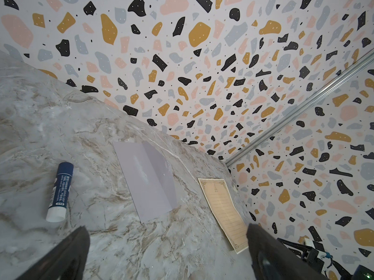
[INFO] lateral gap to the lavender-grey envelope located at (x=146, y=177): 59 mm to the left
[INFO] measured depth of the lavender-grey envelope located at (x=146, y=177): 447 mm
